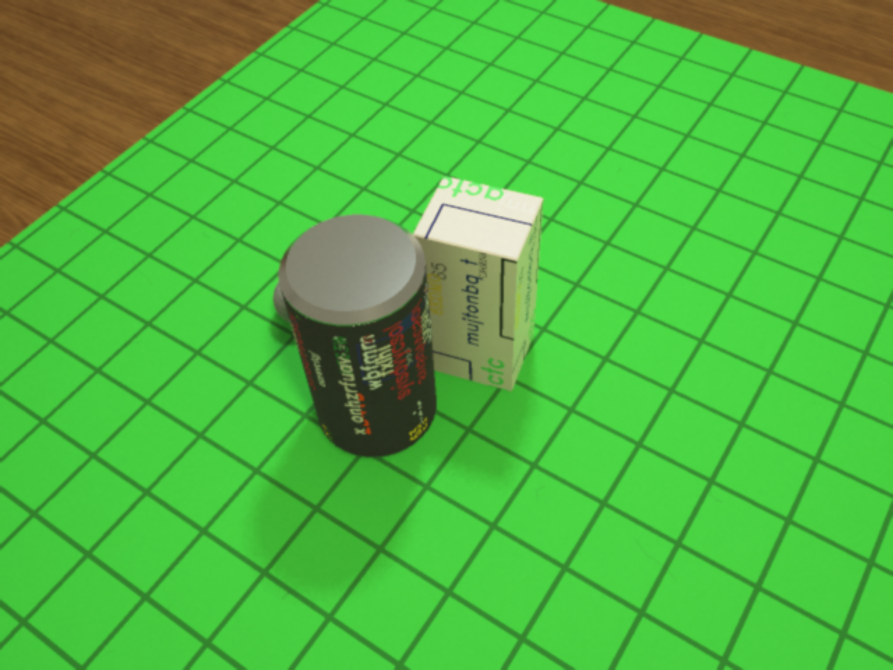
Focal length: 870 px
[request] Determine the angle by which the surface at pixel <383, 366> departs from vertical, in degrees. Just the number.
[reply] 0
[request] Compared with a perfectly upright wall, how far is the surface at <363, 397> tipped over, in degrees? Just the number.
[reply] 0
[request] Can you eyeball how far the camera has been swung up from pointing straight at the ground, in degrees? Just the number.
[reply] 38
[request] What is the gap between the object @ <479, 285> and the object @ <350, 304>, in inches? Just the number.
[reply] 0.2
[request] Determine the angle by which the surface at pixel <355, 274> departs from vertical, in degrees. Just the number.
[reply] 90
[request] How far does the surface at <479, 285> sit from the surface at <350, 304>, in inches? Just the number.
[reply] 3.1
